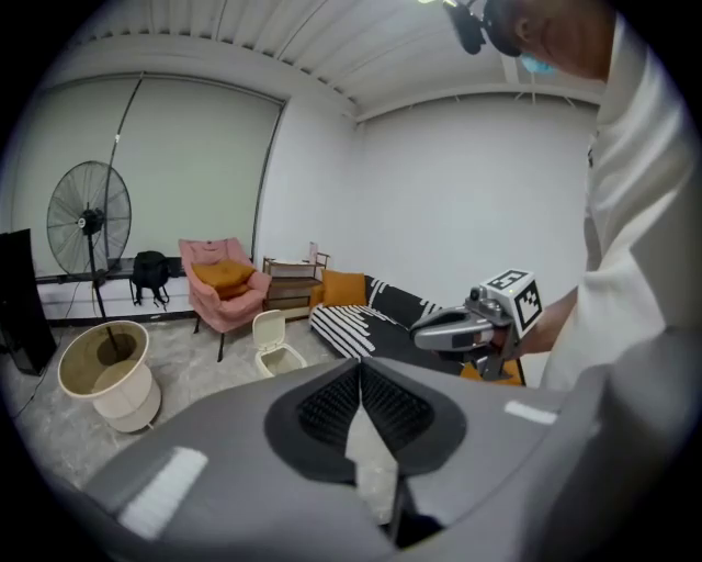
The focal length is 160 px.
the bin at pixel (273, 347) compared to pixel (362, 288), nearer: bin at pixel (273, 347)
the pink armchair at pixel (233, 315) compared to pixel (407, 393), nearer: pixel (407, 393)
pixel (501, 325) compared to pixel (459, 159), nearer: pixel (501, 325)
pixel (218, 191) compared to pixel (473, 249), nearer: pixel (473, 249)
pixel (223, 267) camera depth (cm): 121.8
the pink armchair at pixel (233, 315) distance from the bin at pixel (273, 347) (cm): 51.5
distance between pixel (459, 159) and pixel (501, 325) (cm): 163.4
